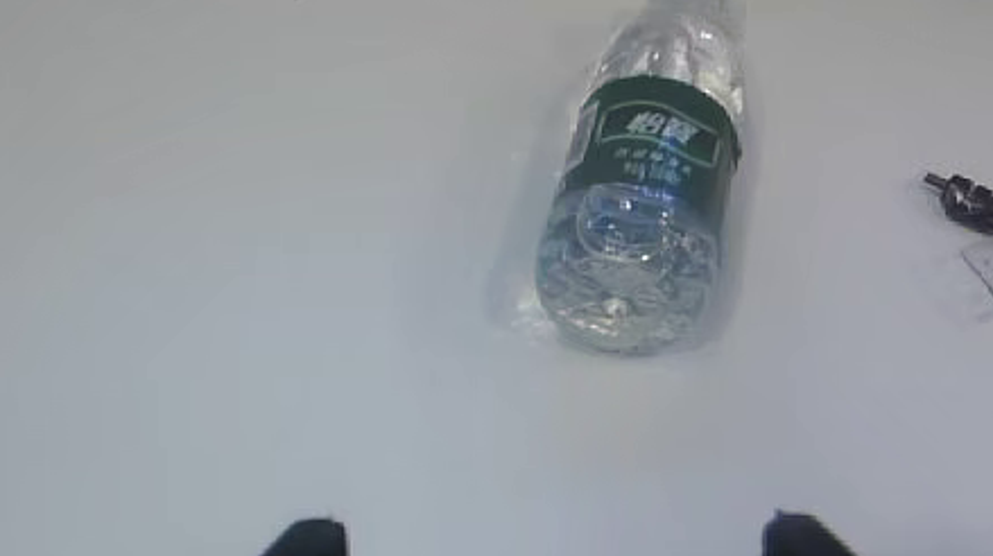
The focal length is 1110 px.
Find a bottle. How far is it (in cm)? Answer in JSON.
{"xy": [627, 267], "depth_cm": 35.9}
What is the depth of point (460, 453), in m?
0.372
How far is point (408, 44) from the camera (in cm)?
49.9
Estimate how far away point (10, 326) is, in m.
0.415
